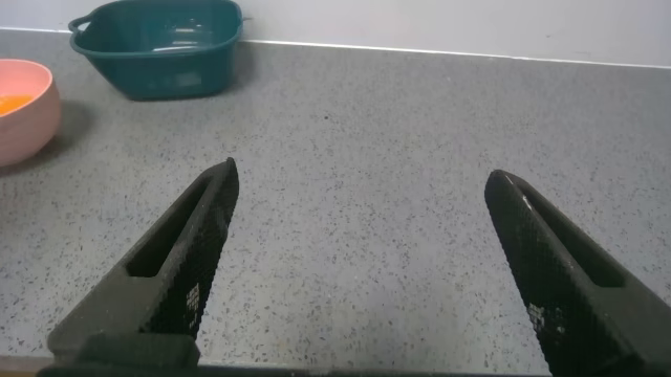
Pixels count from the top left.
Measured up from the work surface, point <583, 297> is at 195 mm.
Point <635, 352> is 199 mm above the work surface.
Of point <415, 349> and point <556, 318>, point <415, 349> is lower.
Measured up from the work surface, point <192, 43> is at 17 mm.
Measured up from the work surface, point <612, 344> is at 196 mm.
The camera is 258 mm above the work surface.
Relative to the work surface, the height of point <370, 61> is 0 mm.
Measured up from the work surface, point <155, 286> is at 194 mm.
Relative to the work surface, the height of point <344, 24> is 40 mm.
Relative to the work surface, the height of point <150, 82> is 38 mm.
